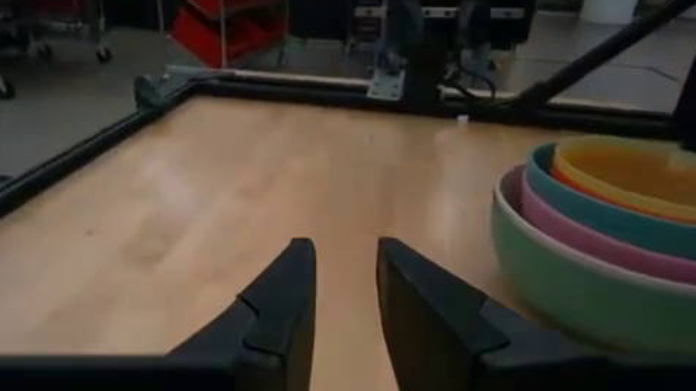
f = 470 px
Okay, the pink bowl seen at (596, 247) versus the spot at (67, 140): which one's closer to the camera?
The pink bowl seen at (596, 247) is nearer.

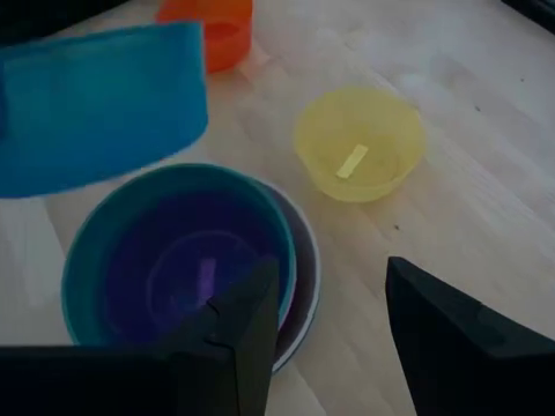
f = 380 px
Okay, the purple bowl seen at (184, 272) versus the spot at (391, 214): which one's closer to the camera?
The purple bowl seen at (184, 272) is nearer.

